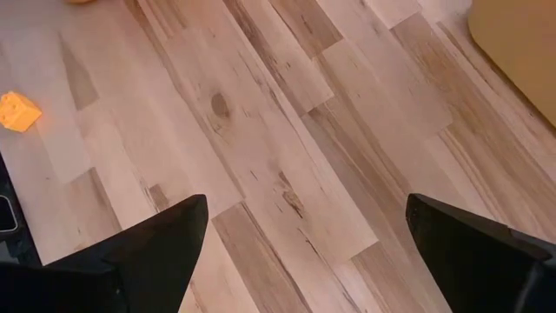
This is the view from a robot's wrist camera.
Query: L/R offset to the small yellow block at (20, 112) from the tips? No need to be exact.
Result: left 31 cm
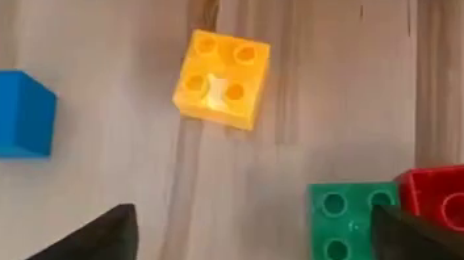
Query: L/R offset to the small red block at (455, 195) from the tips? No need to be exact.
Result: right 7 cm
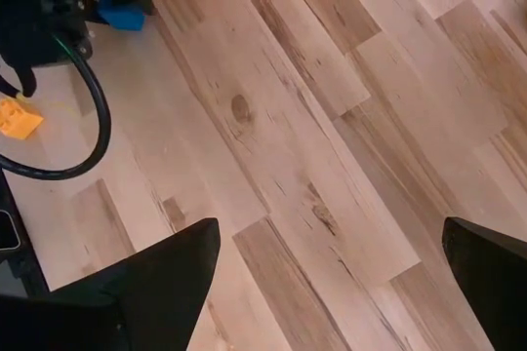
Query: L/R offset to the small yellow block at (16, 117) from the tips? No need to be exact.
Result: left 30 cm
